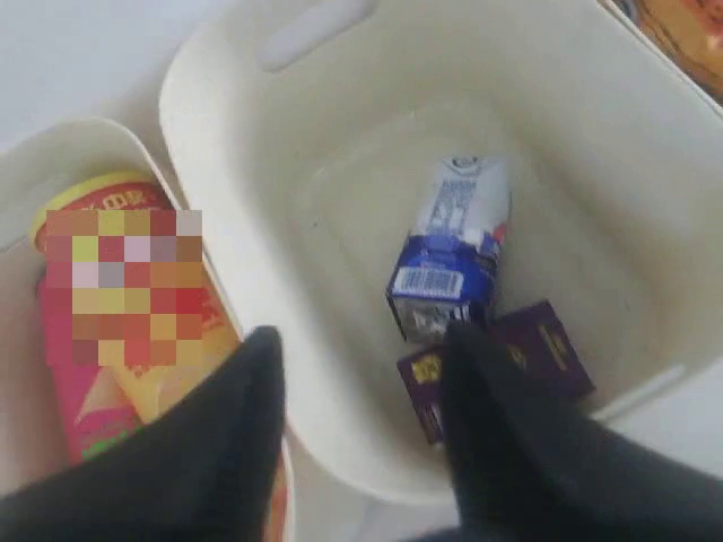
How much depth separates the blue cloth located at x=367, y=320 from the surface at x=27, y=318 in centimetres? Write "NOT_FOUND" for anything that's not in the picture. NOT_FOUND
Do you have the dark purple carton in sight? Yes.
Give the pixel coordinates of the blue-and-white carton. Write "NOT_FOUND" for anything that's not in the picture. x=452, y=250
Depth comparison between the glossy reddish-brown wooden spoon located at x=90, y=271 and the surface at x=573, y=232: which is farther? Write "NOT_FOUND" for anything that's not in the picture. NOT_FOUND
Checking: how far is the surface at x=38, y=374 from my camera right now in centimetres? 36 cm.
